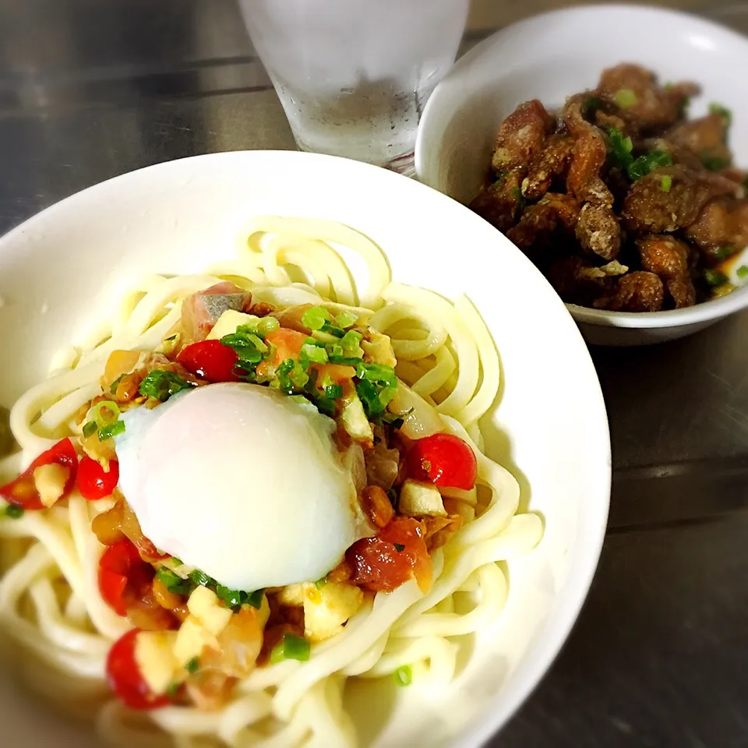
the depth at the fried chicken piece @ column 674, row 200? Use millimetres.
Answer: 338 millimetres
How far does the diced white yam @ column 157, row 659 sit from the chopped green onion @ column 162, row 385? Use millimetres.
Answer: 64 millimetres
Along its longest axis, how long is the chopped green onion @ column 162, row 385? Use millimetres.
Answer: 13 millimetres
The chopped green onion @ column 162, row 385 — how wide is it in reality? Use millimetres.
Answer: 8 millimetres
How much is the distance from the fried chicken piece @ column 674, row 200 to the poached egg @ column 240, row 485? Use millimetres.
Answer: 168 millimetres
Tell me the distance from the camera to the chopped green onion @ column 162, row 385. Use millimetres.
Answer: 270 millimetres
